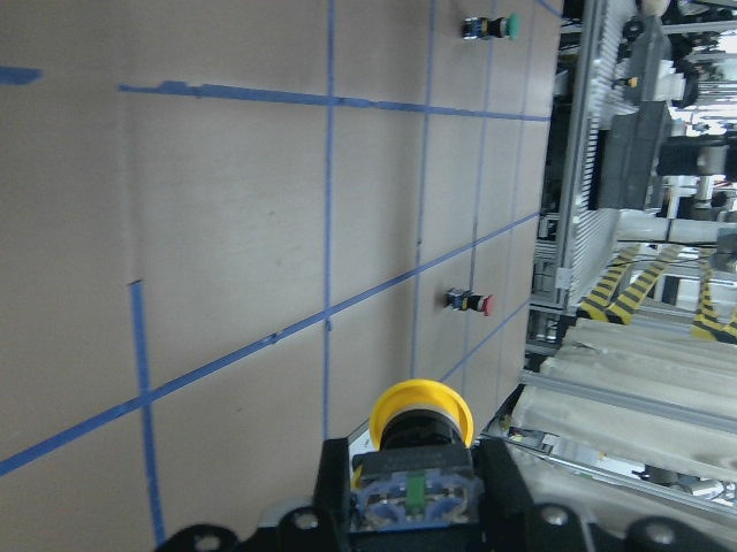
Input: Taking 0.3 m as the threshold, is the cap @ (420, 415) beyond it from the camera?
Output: Nope.
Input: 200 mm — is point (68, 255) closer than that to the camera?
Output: Nope.
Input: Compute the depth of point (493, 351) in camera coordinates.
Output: 121.7 cm.
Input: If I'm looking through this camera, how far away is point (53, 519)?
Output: 36.8 cm.
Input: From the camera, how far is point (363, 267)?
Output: 67.1 cm.
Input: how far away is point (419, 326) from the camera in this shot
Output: 85.2 cm.
